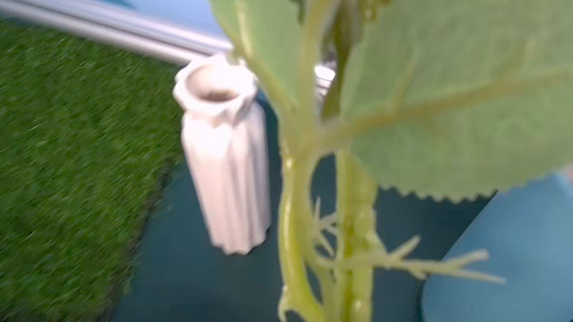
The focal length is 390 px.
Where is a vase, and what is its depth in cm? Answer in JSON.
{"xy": [216, 86], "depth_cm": 27.6}
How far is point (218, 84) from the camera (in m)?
0.276
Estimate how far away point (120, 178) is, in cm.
41.0
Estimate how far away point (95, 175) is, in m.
0.409
